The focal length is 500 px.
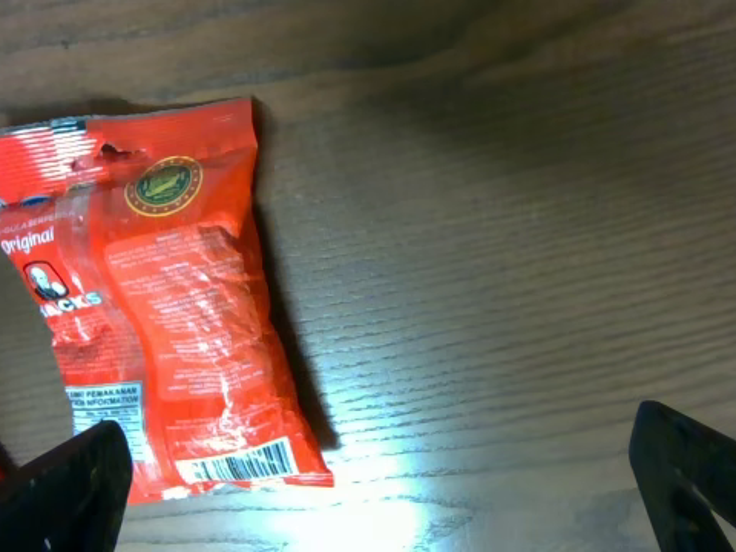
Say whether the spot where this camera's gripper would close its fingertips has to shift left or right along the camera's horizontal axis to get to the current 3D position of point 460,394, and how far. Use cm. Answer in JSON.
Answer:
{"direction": "right", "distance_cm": 4.0}

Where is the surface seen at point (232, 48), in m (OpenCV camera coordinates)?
(-0.054, -0.091, 0.198)

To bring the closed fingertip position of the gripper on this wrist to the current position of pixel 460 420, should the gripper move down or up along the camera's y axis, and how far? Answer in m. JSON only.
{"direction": "down", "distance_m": 0.028}

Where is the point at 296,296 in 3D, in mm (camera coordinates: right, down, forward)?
(-30, 9, 211)

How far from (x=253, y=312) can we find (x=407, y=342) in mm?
67

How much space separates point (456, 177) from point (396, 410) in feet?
0.335

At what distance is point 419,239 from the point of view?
206 millimetres

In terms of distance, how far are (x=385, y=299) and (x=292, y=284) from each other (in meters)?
0.040

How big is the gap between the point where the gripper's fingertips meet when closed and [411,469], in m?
0.136

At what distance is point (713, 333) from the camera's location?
0.205 m

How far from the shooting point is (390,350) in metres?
0.213

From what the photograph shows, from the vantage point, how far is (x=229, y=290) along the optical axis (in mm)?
180

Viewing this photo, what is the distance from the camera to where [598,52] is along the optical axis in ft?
0.632

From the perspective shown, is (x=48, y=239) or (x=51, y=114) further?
(x=51, y=114)

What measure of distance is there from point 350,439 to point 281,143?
13.0 centimetres

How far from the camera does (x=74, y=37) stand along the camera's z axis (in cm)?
20.1

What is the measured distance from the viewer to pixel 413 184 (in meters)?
0.203

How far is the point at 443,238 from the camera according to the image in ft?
0.673

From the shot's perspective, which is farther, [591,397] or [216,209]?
[591,397]

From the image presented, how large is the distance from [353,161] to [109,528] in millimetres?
152

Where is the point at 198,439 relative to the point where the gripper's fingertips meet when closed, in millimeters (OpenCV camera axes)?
(-64, 27, 93)

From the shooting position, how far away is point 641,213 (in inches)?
7.88

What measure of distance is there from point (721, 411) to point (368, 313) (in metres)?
0.156

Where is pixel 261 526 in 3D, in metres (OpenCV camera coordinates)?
(-0.049, 0.115, 0.227)

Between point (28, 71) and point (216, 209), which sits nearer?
point (216, 209)
